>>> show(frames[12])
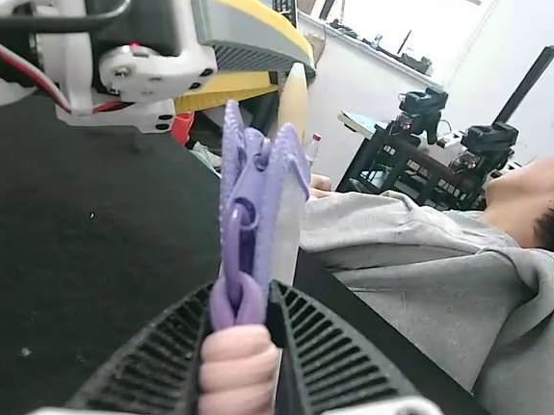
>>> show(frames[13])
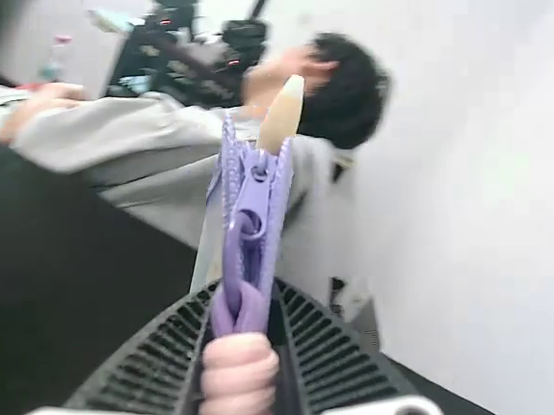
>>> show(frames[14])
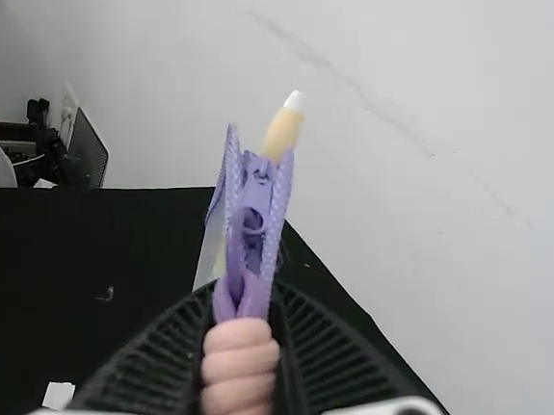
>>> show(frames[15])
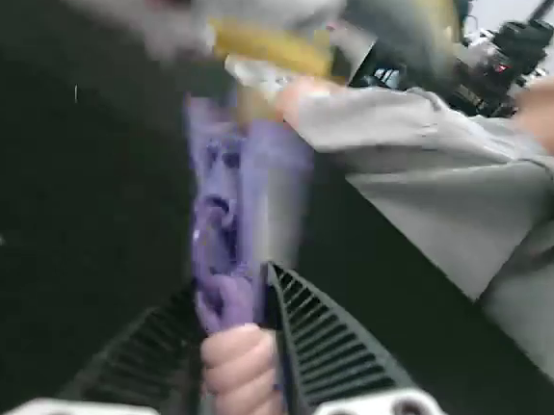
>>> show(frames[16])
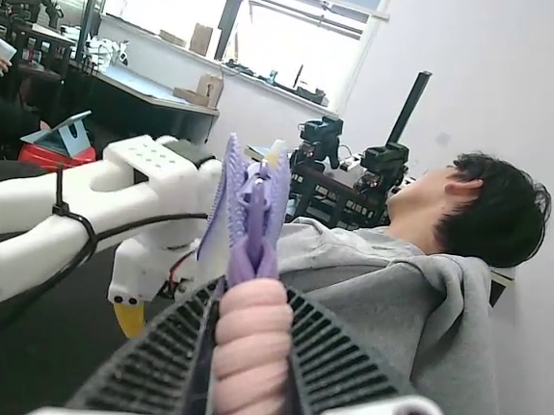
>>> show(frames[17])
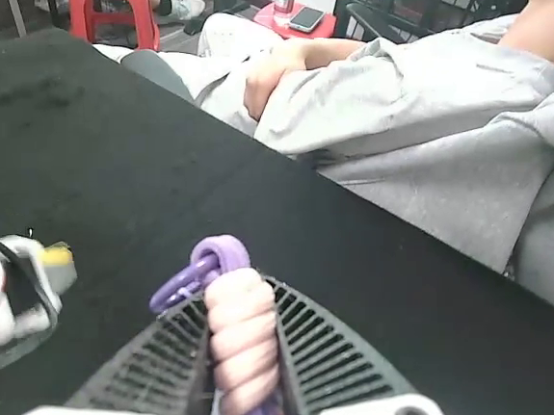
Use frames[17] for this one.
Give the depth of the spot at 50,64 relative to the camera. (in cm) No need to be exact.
59cm
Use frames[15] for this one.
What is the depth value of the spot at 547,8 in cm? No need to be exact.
157cm
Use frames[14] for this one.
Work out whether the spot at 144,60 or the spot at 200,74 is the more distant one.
The spot at 144,60
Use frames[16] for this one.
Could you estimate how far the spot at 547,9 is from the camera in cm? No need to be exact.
160cm
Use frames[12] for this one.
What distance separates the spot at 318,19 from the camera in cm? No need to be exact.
222cm
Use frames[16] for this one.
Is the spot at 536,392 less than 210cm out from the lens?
Yes
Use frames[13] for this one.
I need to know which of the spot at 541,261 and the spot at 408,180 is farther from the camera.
The spot at 408,180
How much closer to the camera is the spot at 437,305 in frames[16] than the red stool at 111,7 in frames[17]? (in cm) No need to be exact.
136cm
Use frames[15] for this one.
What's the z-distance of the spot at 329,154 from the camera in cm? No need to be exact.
61cm
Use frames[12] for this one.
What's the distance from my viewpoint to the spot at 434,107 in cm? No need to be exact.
119cm
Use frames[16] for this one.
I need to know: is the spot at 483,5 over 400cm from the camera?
No
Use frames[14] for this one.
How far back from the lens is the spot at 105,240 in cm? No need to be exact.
49cm
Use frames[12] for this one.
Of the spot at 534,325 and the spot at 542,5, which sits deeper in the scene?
The spot at 542,5
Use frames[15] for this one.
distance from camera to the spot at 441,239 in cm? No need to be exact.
54cm
